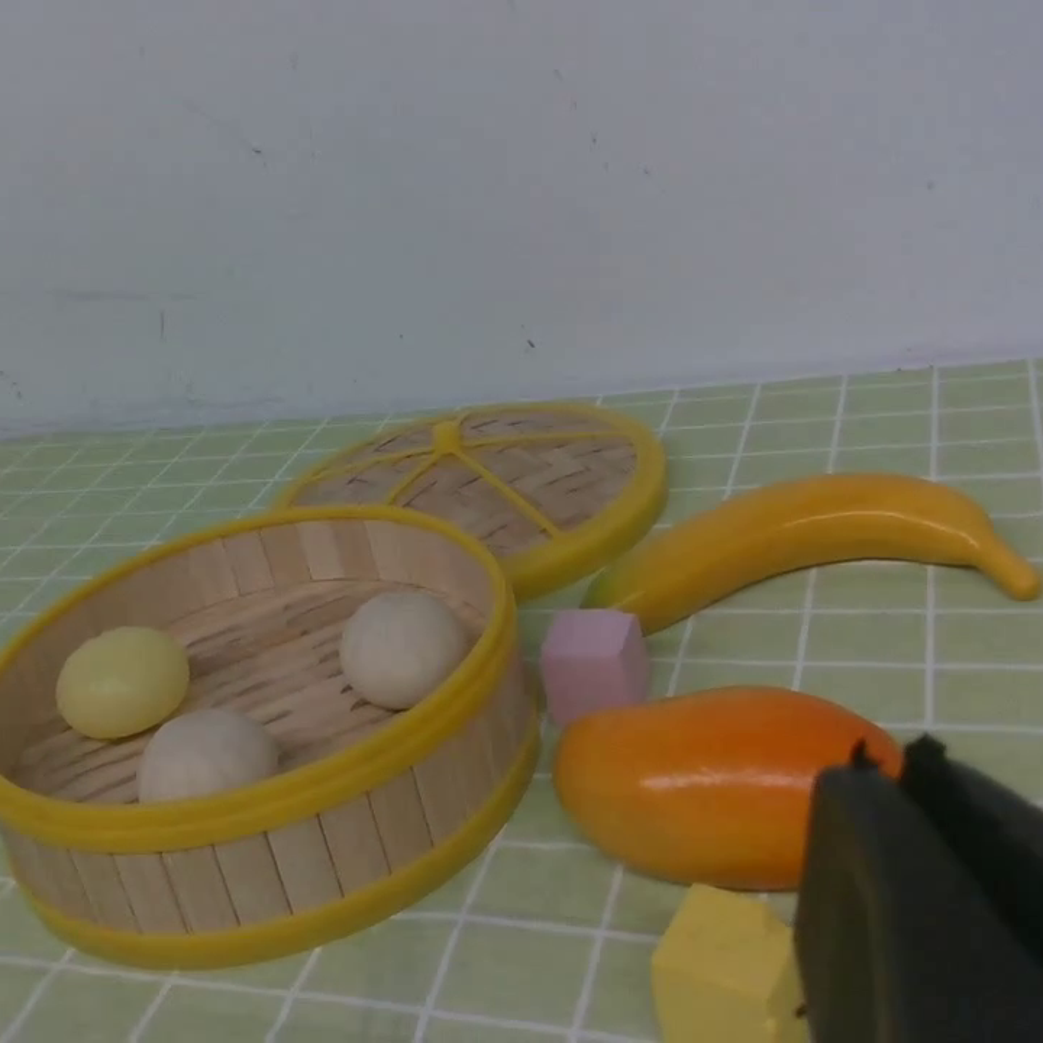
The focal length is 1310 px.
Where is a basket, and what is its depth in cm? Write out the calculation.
Position in the image: (212, 881)
Endpoints: (3, 838), (516, 638)
Span in pixels = sqrt((516 - 3)^2 + (838 - 638)^2) = 551 px
Physical span: about 20.2 cm
Depth = focal length * physical span / span in pixels = 1310 * 20.2 / 551 = 48.0 cm
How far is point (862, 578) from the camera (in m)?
0.581
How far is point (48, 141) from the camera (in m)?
0.869
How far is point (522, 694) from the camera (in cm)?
51.0
